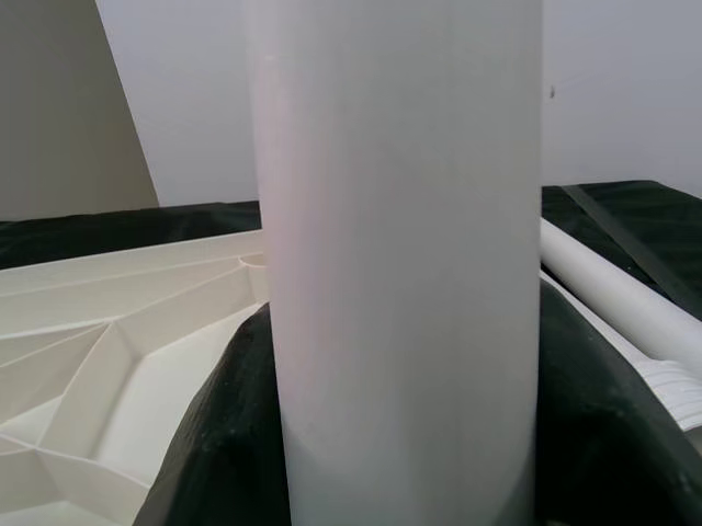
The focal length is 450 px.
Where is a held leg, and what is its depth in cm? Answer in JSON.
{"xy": [399, 274], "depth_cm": 5.4}
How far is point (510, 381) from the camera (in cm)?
5.8
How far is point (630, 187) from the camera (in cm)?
49.3
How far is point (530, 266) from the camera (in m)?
0.060
